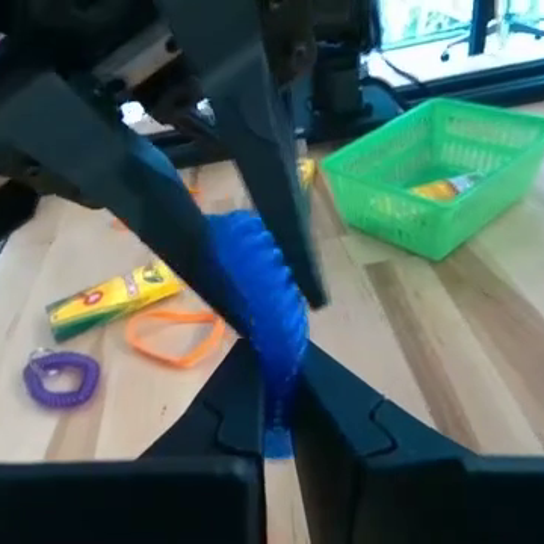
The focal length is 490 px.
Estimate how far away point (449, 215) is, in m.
0.315
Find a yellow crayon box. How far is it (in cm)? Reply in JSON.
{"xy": [126, 293], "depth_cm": 35.3}
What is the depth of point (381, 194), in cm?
34.1
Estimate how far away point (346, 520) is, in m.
0.062
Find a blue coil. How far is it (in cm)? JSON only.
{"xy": [250, 256], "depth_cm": 10.3}
